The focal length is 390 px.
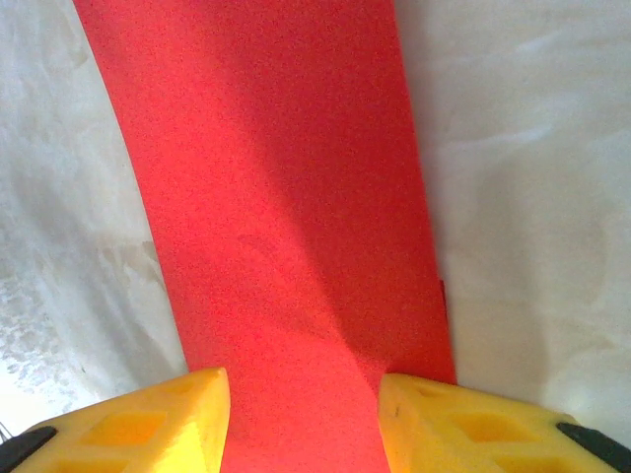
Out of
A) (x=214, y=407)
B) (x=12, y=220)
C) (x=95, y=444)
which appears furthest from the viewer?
(x=12, y=220)

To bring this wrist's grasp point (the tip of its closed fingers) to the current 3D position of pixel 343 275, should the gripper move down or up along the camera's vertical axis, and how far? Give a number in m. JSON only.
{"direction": "up", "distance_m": 0.028}

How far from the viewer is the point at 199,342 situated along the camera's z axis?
0.135m

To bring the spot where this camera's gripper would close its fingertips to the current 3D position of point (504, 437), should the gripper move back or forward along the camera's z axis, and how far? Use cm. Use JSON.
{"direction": "back", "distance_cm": 2.4}

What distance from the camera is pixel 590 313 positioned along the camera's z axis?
0.201 ft

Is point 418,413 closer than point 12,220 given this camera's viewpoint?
Yes

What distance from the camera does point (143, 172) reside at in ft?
0.413

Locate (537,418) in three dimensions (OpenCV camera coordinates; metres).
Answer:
(0.039, 0.031, 0.067)

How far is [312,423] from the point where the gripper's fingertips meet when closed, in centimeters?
2.5

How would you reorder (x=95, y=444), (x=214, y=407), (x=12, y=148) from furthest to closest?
(x=12, y=148)
(x=214, y=407)
(x=95, y=444)

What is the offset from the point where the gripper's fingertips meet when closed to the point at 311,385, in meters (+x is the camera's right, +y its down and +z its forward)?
(-0.002, 0.004, 0.013)

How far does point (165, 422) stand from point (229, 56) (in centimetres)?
7.7

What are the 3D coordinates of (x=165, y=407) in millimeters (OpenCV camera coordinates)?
(-28, 31, 71)

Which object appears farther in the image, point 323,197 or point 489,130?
point 323,197

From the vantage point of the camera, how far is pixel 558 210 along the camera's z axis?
0.060 meters

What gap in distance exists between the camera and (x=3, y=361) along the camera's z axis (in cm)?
38.6

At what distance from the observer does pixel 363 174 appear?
77mm

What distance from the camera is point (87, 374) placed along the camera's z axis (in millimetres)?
231

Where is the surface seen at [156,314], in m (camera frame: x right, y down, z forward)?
(-0.063, 0.029, 0.152)

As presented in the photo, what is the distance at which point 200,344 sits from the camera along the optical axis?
0.444 ft

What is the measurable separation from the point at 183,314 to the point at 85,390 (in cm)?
16.1

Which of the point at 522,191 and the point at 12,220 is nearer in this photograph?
the point at 522,191

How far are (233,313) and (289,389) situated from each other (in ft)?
0.092

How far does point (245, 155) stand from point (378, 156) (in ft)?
0.119

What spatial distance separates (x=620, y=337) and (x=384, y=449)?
60 millimetres

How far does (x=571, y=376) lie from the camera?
6.6 centimetres
